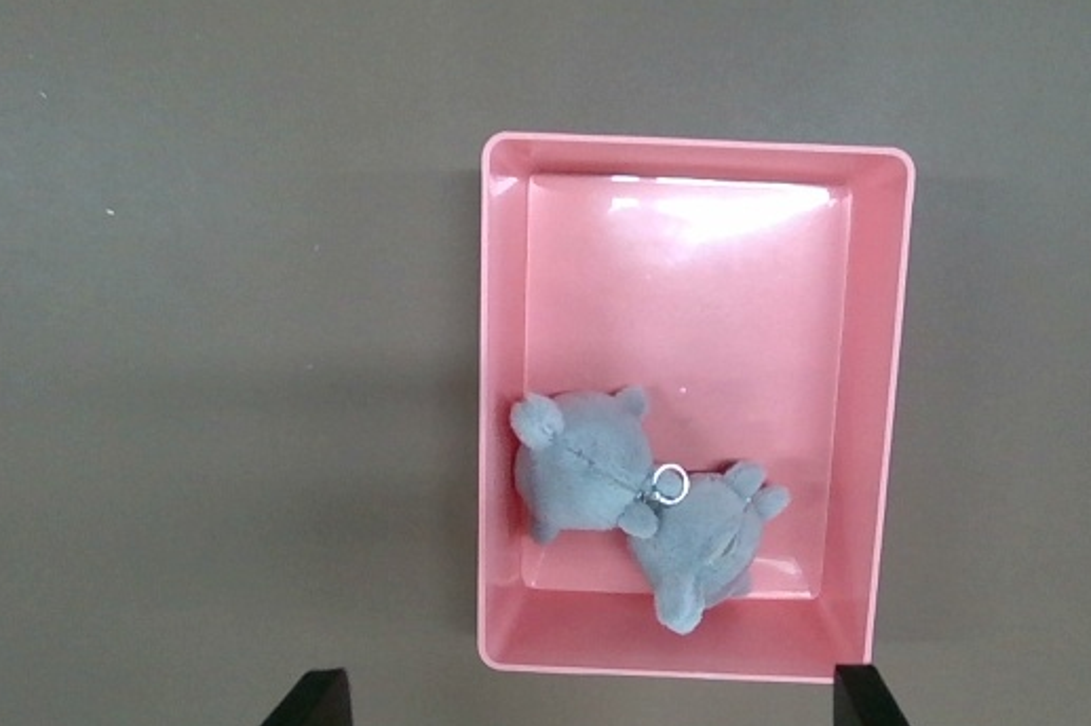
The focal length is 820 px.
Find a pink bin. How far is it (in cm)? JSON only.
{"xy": [703, 277], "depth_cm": 55.9}
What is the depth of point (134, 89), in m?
0.544
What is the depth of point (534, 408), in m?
0.497
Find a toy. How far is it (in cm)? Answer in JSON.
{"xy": [632, 499], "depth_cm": 52.5}
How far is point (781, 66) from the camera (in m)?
0.537
